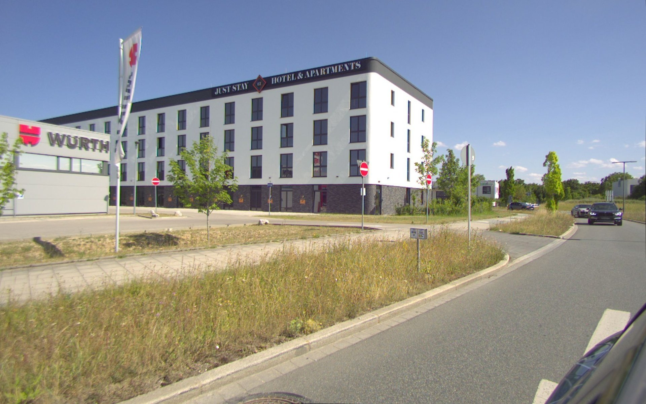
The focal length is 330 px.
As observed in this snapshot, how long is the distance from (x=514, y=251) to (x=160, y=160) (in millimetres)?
45452

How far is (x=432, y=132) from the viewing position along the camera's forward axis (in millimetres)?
44212

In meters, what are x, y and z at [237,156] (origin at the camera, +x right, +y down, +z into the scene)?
(-9.56, -4.69, 39.06)

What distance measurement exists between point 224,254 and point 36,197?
24427 mm

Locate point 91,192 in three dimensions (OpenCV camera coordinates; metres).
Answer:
(-18.68, -0.45, 27.45)

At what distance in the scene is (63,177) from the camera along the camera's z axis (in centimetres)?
2569

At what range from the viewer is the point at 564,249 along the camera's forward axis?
10.1 metres

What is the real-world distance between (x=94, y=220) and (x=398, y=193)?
27192mm

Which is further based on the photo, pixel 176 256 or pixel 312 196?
pixel 312 196

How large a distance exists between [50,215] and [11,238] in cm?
1331

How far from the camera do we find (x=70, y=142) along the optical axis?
26.0m

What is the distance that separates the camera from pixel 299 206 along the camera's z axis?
35.1 meters

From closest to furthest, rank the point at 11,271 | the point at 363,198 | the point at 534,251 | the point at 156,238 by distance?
1. the point at 11,271
2. the point at 534,251
3. the point at 156,238
4. the point at 363,198

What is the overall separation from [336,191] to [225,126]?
16448mm

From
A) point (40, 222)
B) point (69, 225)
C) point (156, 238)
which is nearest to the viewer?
point (156, 238)

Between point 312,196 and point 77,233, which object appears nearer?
point 77,233

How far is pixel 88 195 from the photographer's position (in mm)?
27294

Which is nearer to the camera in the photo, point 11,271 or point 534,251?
point 11,271

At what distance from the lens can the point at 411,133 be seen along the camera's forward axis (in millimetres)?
38502

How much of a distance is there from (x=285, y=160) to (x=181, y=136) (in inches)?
646

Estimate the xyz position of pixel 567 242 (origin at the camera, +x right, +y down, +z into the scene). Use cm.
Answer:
(890, 152, 1194)

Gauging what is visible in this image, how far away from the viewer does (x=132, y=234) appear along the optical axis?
15.4 meters

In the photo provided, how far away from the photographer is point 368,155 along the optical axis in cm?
3164
